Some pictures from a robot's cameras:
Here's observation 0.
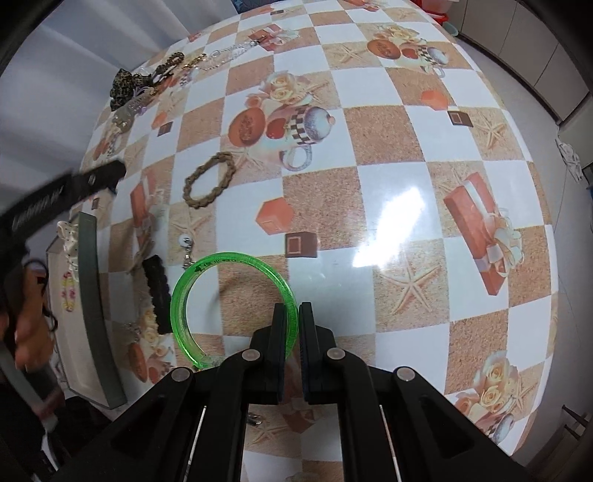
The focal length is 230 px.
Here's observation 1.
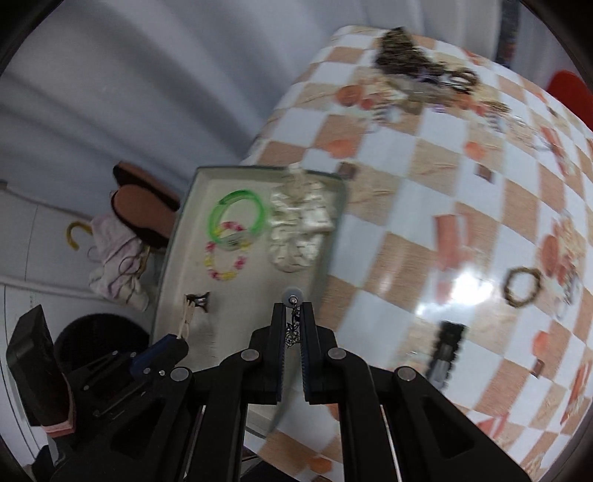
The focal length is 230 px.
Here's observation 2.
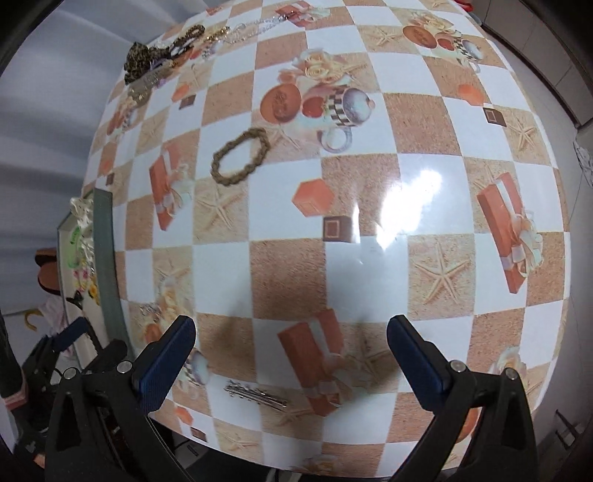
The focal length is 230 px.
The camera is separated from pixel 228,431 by eight inches.
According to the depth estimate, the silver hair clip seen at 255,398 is seven inches from the camera.
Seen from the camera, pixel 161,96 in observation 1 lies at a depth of fourteen inches.
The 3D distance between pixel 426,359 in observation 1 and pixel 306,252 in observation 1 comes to six inches.
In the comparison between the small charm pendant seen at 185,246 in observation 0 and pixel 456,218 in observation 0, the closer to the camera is pixel 456,218 in observation 0.
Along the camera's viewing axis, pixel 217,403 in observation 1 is two inches out.
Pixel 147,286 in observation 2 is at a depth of nine inches.
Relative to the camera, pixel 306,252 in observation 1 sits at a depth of eight inches.
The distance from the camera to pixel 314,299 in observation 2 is seven inches.
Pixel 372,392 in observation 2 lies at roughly six inches from the camera.
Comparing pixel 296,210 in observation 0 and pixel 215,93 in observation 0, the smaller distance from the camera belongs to pixel 296,210 in observation 0.
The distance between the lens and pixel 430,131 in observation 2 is six inches.
